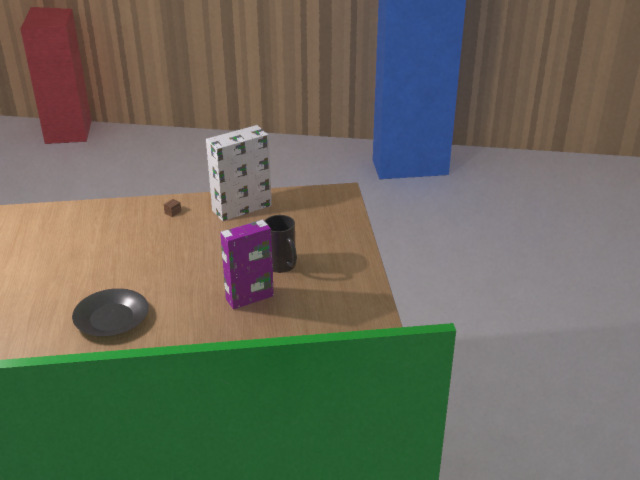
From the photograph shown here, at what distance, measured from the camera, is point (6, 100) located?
182.47 inches

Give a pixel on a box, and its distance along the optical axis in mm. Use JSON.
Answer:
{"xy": [247, 264], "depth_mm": 1797}

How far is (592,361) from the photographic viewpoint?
119.06 inches

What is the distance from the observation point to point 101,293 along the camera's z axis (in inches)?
73.40

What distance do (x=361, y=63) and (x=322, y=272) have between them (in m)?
2.464

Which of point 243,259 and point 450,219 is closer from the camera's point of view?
point 243,259

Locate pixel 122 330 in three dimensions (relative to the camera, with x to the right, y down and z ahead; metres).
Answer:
(-0.417, 0.191, 1.764)

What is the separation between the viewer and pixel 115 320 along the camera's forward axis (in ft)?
5.931

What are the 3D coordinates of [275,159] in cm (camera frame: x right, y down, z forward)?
(-22.7, -41.1, 426.9)

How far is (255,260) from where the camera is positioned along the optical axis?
1.802 m

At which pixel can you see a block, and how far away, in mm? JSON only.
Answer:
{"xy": [172, 207], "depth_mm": 2140}

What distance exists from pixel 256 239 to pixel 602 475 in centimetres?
149.8

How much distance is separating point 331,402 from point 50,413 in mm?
469

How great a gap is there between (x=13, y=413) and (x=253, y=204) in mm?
938

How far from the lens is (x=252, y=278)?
1.824 m

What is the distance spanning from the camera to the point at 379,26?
3805 mm

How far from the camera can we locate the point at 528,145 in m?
4.334

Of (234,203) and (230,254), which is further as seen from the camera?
(234,203)

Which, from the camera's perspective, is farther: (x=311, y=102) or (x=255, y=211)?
(x=311, y=102)
